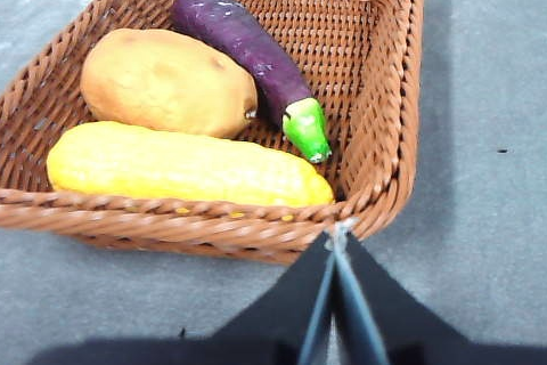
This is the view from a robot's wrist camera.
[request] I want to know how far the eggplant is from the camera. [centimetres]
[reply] 30.5
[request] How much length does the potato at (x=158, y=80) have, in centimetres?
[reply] 8.5
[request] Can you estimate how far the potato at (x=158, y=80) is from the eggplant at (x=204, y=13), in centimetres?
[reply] 8.2
